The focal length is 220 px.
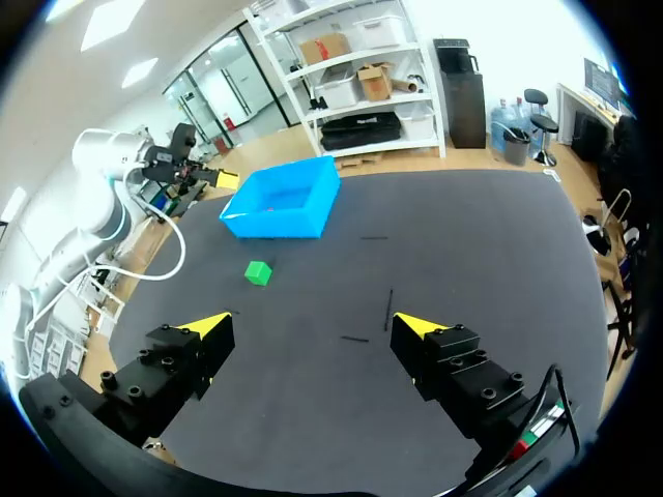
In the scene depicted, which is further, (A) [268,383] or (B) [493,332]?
(A) [268,383]

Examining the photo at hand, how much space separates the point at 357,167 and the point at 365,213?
5.300 ft

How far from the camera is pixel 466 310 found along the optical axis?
0.21 metres

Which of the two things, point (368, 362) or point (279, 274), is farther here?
point (279, 274)

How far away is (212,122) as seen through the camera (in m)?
3.57

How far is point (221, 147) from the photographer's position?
3890 mm

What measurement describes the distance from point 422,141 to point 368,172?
54.6 centimetres

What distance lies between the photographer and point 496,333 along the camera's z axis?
0.18 m

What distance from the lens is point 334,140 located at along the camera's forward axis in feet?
5.97

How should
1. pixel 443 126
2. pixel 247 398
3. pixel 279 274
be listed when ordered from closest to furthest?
pixel 247 398 < pixel 279 274 < pixel 443 126

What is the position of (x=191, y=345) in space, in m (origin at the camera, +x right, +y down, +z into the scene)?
(-0.046, 0.037, 0.062)

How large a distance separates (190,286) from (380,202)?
46.0cm

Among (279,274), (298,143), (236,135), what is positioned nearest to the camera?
(279,274)

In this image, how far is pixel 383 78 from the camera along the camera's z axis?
1167 mm

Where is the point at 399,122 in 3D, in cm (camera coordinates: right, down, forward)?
(68.4, -102.2, 160.3)

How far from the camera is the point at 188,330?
2.72 inches

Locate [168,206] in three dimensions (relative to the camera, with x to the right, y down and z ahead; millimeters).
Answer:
(-2749, -631, 3268)

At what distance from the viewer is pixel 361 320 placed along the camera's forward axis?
0.876 ft

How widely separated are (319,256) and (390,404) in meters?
0.25

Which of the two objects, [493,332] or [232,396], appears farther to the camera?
[232,396]

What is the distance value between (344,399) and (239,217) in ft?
1.18

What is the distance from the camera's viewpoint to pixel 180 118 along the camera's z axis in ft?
11.50

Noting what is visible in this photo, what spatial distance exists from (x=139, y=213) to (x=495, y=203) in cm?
500.4
